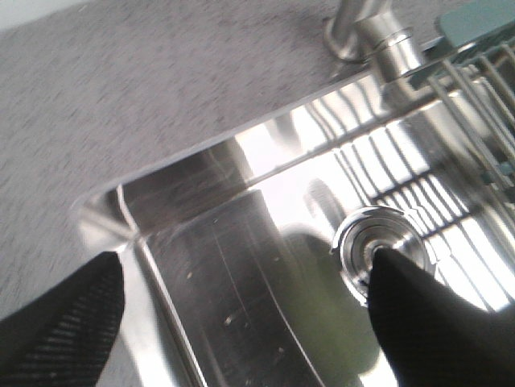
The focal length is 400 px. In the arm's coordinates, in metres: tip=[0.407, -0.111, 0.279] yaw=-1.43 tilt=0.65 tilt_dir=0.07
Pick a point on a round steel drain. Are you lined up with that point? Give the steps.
Round steel drain: pixel (362, 243)
Spot straight below the gripper: (228, 283)
Gap right in the picture ≈ 0.175 m
Gap up in the picture ≈ 0.051 m
Picture right, in the arm's axes = (cos(yaw), sin(yaw)) = (cos(-1.43), sin(-1.43)) = (0.140, -0.990)
Picture up, in the arm's axes = (-sin(yaw), cos(yaw)) = (0.990, 0.140)
Move = gap right × picture right + gap up × picture up = 0.175 × (0.140, -0.990) + 0.051 × (0.990, 0.140) = (0.075, -0.166) m
Target = tip + move = (0.407, -0.111) + (0.075, -0.166) = (0.482, -0.277) m
Length of the move = √(0.075² + (-0.166)²) = 0.182 m
Lined up (within 0.02 m)? 0.182 ≥ 0.02, so no
